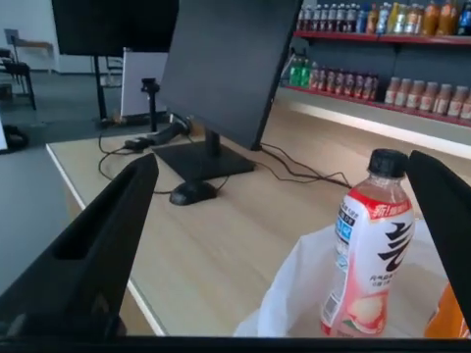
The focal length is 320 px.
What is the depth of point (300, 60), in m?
2.29
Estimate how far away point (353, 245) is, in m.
0.27
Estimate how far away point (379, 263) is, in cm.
27.0
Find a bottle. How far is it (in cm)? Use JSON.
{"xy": [376, 215], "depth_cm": 25.9}
